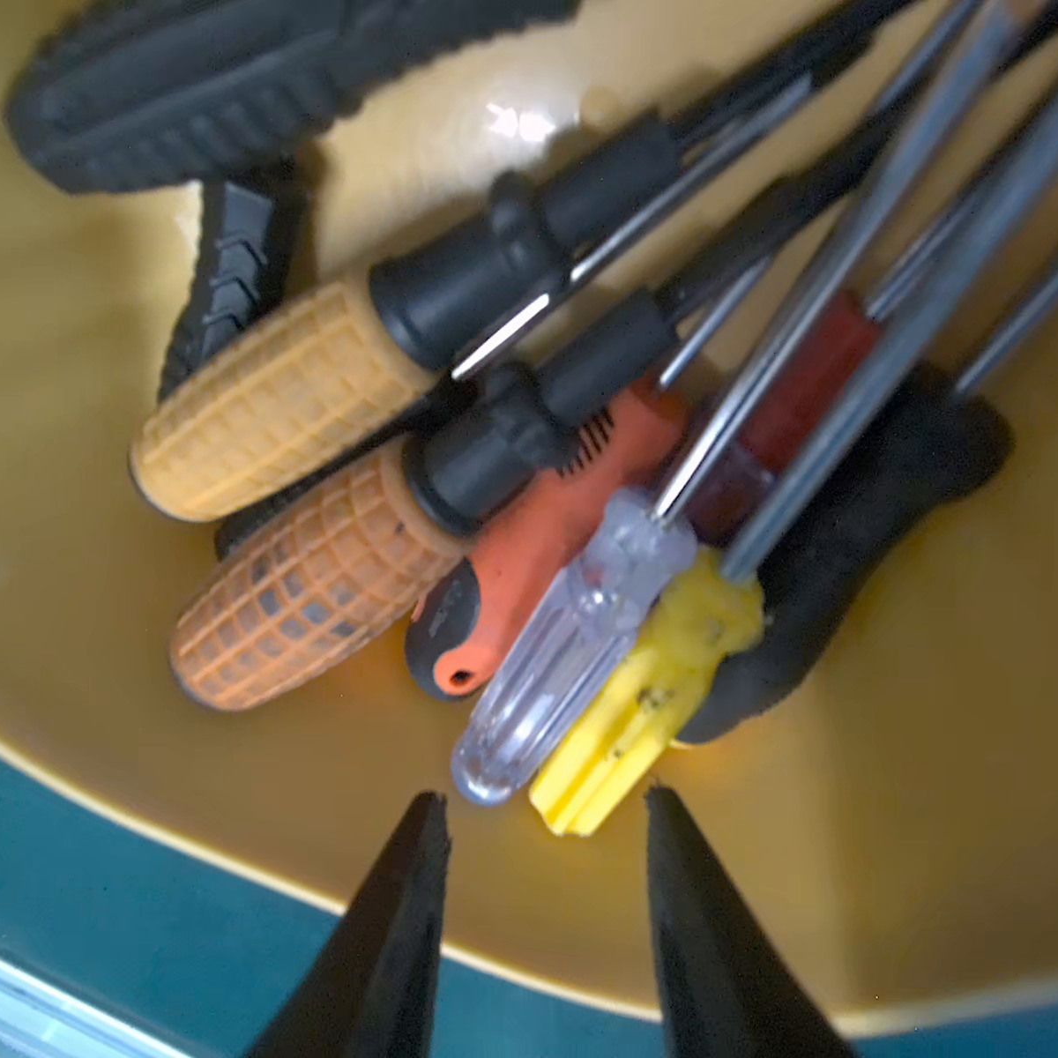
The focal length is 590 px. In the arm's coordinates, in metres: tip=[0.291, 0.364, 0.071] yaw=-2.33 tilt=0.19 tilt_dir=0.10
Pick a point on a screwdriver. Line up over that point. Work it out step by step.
Screwdriver: pixel (348, 354)
Going straight down, the gripper lands at: (550, 747)
Error right in the image ≈ -0.034 m
Error up in the image ≈ 0.070 m
Image right, in the arm's axes = (cos(yaw), sin(yaw)) = (cos(-2.33), sin(-2.33)) = (-0.688, -0.725)
Image up, in the arm's axes = (-sin(yaw), cos(yaw)) = (0.725, -0.688)
Move = error right × image right + error up × image up = -0.034 × (-0.688, -0.725) + 0.070 × (0.725, -0.688) = (0.074, -0.024) m
New position = tip + move = (0.291, 0.364) + (0.074, -0.024) = (0.365, 0.340) m
Distance to move = √(0.074² + (-0.024)²) = 0.078 m
Lined up already (within 0.02 m)? 0.078 ≥ 0.02, so no
